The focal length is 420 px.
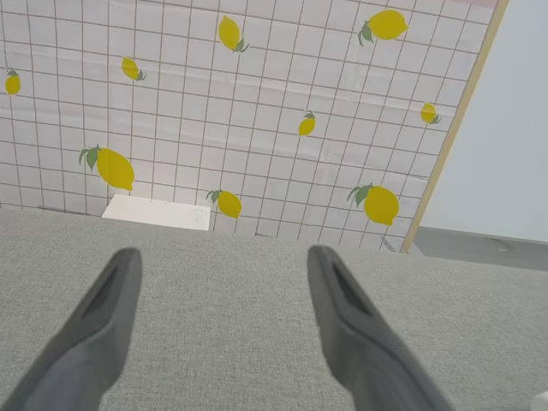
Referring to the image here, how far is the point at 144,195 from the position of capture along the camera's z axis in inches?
36.22

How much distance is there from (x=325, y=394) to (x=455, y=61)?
0.787m

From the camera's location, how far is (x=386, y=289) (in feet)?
1.268

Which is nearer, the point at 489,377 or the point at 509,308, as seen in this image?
the point at 489,377

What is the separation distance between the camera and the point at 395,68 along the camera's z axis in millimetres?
861

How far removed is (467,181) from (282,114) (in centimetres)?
57.8

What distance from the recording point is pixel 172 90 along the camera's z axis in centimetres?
82.7

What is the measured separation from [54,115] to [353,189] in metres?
0.657

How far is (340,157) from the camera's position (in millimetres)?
927

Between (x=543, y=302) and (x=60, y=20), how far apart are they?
0.844m

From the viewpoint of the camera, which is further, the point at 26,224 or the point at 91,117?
the point at 91,117

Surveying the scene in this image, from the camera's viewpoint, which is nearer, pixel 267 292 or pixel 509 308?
pixel 267 292

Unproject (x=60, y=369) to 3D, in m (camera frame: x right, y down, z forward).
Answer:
(-0.038, 0.029, 0.068)

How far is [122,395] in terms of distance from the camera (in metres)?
0.226

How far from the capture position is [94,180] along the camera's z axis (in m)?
0.891

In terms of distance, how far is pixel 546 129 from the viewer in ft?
3.702

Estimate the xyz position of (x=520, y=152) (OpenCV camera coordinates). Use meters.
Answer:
(0.608, -0.130, 1.151)

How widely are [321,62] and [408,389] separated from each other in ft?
2.705

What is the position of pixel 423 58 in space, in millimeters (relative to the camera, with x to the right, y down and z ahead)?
(278, -278, 860)

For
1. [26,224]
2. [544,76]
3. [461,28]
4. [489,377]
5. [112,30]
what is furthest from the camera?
[544,76]

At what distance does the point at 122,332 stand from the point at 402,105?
2.908 ft

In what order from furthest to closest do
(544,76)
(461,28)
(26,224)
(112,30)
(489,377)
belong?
(544,76), (461,28), (112,30), (26,224), (489,377)

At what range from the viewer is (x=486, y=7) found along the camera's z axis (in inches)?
32.87
